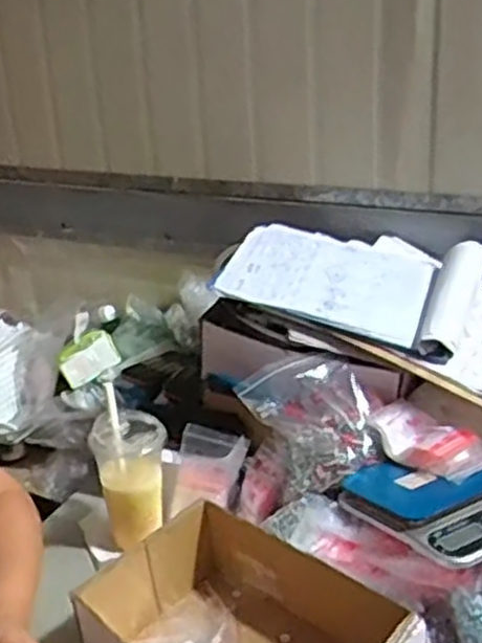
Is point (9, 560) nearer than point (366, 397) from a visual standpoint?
Yes

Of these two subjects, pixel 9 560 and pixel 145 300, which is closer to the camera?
pixel 9 560

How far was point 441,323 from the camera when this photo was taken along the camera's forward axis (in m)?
0.999

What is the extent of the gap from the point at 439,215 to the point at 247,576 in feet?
1.876

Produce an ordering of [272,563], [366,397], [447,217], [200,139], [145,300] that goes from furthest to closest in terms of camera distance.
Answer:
1. [145,300]
2. [200,139]
3. [447,217]
4. [366,397]
5. [272,563]

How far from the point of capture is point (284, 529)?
0.915 meters

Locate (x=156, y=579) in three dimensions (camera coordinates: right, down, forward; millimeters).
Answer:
(-92, 279, 869)

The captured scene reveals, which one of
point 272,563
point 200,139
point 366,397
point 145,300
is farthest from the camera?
point 145,300

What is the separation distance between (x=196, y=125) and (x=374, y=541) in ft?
2.320

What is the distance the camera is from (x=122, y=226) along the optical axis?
137.9 cm

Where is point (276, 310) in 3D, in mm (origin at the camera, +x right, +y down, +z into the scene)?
(45, -14, 1025)

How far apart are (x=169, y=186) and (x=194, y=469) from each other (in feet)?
1.634

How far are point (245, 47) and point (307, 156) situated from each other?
0.185 m

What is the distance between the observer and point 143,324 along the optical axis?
4.563 ft

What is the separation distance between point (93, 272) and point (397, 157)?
0.609 m

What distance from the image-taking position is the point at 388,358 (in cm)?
98.1

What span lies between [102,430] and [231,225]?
0.471 m

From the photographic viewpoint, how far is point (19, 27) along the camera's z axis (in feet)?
4.219

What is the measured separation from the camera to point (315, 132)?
1180 mm

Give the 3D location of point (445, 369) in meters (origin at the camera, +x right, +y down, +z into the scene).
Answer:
(0.243, 0.056, 0.958)

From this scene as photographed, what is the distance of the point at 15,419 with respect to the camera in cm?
130.1

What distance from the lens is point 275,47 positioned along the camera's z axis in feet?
3.775
